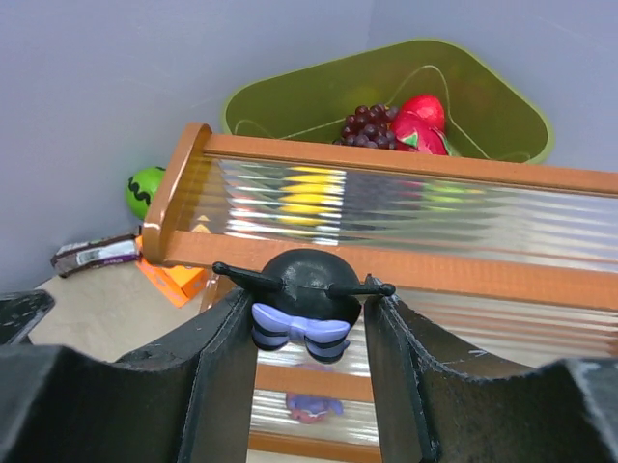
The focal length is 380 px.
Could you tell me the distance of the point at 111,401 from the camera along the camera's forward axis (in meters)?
0.046

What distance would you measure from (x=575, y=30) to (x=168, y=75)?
0.510 meters

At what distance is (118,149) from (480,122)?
527 mm

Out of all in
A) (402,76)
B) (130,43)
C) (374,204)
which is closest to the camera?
(374,204)

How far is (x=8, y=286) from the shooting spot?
52.7 centimetres

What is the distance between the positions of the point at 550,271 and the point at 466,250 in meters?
0.047

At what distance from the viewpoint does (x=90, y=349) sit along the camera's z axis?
0.475m

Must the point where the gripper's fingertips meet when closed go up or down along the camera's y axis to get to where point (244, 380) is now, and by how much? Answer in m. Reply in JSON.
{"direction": "down", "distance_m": 0.023}

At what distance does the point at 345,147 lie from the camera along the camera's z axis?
10.49 inches

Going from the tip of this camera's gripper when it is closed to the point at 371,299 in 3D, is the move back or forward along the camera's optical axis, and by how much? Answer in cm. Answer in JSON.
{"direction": "back", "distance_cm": 2.2}

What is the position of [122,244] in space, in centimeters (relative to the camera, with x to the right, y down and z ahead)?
(-27.4, 1.0, 53.2)

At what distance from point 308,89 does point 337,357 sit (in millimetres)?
489

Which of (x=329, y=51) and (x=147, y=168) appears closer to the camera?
(x=147, y=168)

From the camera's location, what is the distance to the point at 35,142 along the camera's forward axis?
0.435m

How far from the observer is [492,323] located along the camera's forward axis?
370 millimetres

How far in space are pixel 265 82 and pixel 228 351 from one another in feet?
1.566

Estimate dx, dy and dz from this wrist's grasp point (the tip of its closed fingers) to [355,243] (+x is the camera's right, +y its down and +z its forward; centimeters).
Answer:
(2.5, -1.4, 8.1)

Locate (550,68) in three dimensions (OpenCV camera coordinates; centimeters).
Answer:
(31.0, -22.5, 49.7)

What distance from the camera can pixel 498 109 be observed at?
535mm

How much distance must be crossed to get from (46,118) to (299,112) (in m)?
0.320

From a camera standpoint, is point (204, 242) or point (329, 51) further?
point (329, 51)

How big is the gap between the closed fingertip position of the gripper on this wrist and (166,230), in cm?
10.9

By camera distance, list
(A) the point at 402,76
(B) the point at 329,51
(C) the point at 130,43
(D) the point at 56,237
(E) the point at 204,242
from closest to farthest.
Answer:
(E) the point at 204,242 < (C) the point at 130,43 < (D) the point at 56,237 < (A) the point at 402,76 < (B) the point at 329,51

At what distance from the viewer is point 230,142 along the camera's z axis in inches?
10.45

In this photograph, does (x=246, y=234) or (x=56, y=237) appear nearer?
(x=246, y=234)

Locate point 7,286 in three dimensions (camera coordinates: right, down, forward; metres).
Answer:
(-0.434, 0.070, 0.527)

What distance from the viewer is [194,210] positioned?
0.236m
